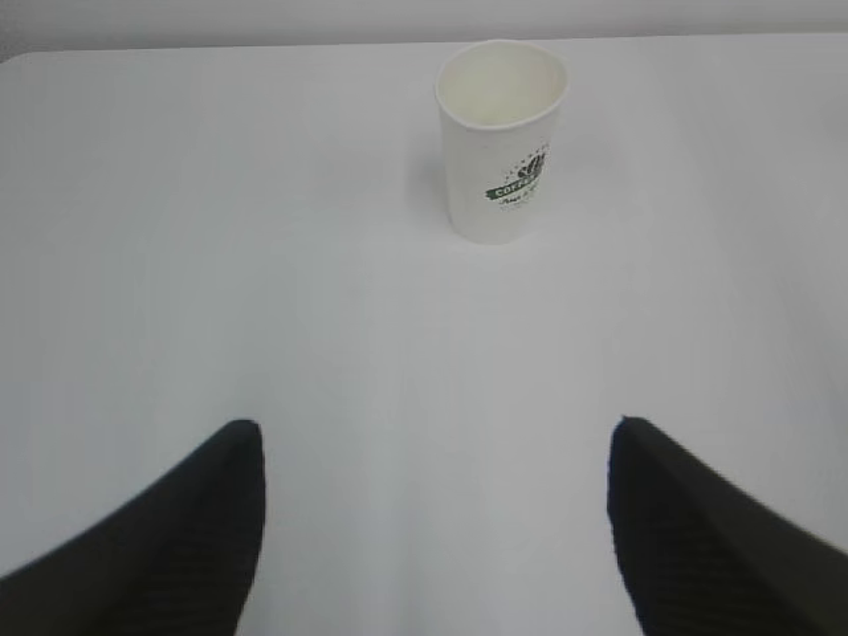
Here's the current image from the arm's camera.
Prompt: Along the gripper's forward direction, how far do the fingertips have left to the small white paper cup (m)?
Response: 0.285m or so.

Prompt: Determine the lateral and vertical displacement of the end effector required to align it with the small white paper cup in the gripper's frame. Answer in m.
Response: Go 0.041m right and 0.022m up.

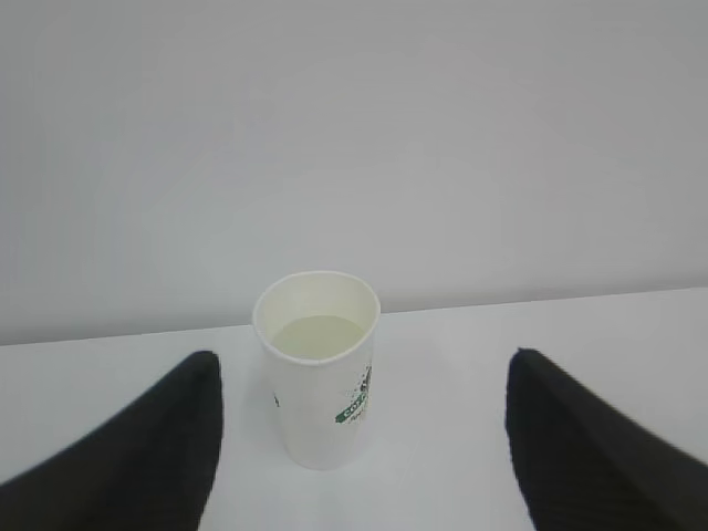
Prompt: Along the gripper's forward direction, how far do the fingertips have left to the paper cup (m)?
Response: 0.158m or so.

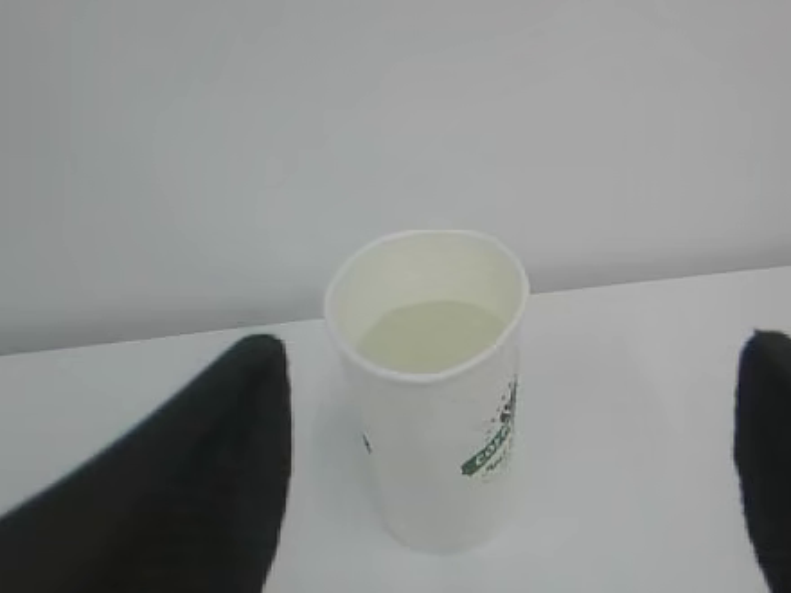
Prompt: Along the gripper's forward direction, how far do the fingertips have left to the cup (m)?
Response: 0.156m or so.

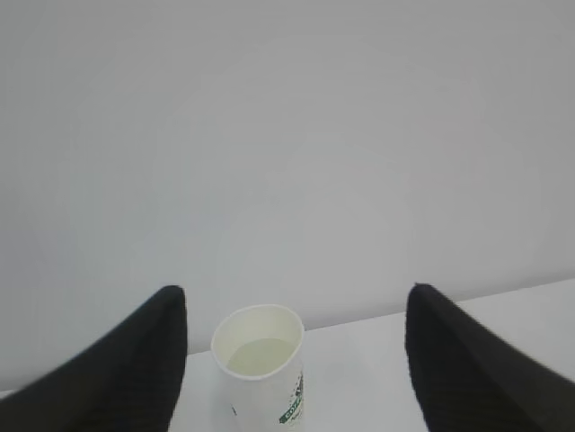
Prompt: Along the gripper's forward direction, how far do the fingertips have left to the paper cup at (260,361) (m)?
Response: 0.222m or so.

